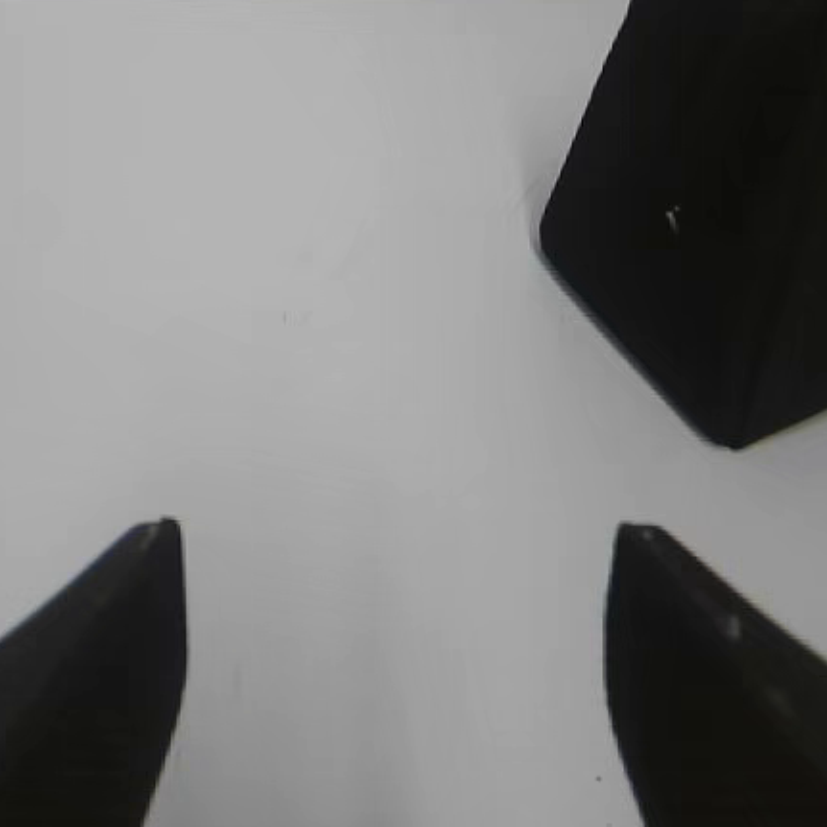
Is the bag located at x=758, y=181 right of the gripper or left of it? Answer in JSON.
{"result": "right"}
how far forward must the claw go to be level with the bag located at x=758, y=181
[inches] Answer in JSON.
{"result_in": 10.6}
